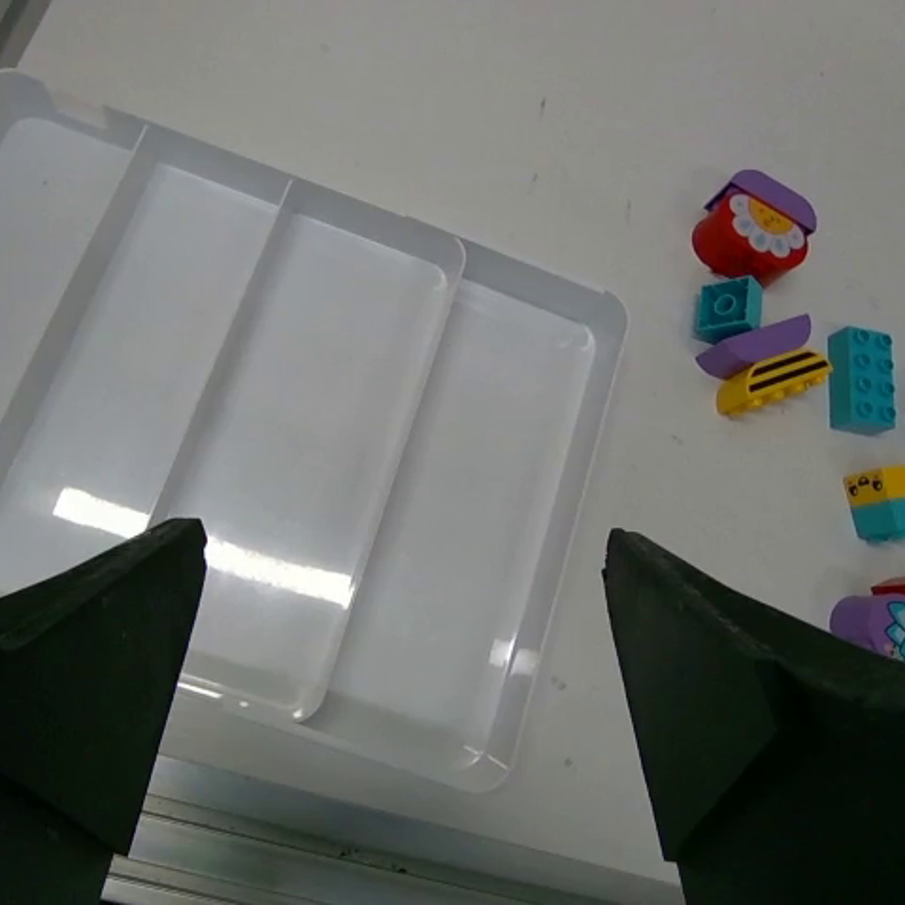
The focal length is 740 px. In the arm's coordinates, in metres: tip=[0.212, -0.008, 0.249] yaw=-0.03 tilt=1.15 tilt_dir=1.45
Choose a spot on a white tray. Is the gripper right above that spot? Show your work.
White tray: pixel (117, 329)
Where the gripper would land: (319, 610)
Error right in the image ≈ -0.112 m
Error up in the image ≈ 0.143 m
Image right, in the arm's axes = (cos(yaw), sin(yaw)) = (cos(-0.03), sin(-0.03)) = (1.000, -0.030)
Image up, in the arm's axes = (-sin(yaw), cos(yaw)) = (0.030, 1.000)
Move = error right × image right + error up × image up = -0.112 × (1.000, -0.030) + 0.143 × (0.030, 1.000) = (-0.108, 0.146) m
Target = tip + move = (0.212, -0.008) + (-0.108, 0.146) = (0.104, 0.138) m
Distance to move = √((-0.108)² + 0.146²) = 0.182 m
Lined up (within 0.02 m)? 0.182 ≥ 0.02, so no
